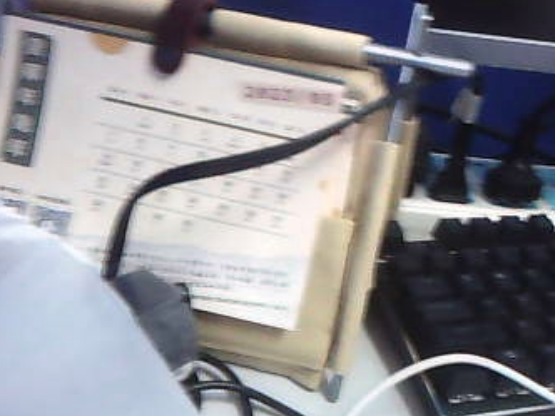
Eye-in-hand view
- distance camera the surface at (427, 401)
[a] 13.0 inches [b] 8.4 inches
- a
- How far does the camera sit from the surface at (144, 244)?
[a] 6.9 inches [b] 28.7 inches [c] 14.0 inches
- c
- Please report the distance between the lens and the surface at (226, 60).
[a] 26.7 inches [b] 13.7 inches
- b
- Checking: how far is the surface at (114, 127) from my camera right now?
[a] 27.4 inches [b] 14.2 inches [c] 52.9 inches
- b
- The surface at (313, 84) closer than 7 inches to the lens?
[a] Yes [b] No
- b
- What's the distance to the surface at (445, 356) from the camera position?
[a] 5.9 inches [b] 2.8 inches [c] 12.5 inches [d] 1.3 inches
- c
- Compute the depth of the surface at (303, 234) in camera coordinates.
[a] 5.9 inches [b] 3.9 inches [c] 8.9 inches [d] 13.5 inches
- d
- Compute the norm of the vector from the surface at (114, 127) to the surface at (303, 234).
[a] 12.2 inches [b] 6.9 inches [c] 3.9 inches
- c
